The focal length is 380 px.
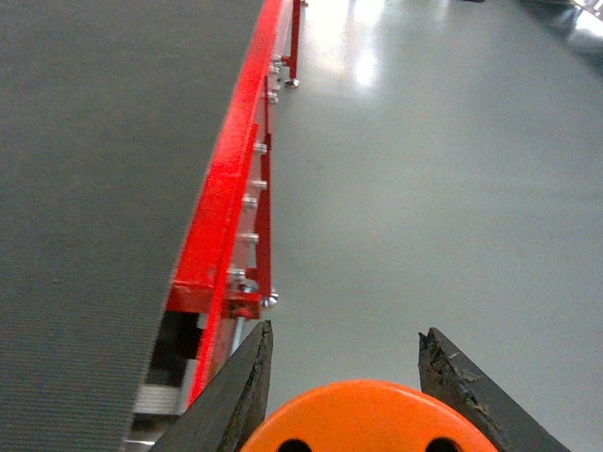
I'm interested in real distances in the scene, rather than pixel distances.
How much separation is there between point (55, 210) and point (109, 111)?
0.536ft

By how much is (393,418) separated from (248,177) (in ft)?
1.084

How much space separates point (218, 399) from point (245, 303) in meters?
0.245

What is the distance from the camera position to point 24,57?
0.498 m

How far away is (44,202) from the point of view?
1.064 ft

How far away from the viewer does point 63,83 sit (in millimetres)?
464

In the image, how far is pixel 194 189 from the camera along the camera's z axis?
1.142ft

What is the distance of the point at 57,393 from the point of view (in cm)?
22.6

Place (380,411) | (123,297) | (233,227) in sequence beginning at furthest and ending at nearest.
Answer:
(233,227)
(123,297)
(380,411)

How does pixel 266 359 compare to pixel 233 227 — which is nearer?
pixel 266 359

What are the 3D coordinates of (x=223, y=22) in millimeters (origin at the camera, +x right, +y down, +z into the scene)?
(-140, -362, 636)

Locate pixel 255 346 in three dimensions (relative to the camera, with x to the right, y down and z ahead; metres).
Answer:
(-0.012, 0.026, 0.088)

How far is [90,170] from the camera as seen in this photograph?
35.7 cm

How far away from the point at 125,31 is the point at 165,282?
495 mm

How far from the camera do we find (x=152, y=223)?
1.037ft

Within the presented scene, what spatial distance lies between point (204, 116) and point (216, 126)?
0.026 metres

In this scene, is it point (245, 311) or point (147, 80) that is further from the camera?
point (147, 80)

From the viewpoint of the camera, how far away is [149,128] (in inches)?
16.16

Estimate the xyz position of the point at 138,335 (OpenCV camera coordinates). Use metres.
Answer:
(-0.112, 0.068, 0.250)

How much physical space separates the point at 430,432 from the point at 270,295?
3.698 feet

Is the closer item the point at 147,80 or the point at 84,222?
the point at 84,222

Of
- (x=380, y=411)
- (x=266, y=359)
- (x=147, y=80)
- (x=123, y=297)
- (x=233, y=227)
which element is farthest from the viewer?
(x=147, y=80)

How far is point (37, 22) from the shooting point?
577 millimetres
